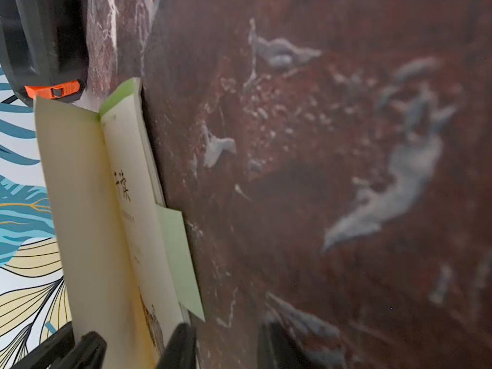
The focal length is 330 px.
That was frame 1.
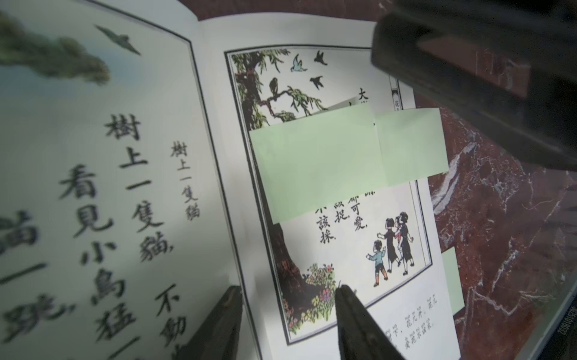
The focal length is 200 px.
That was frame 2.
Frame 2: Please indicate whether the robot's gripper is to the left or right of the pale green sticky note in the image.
Left.
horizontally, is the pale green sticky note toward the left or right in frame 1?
Left.
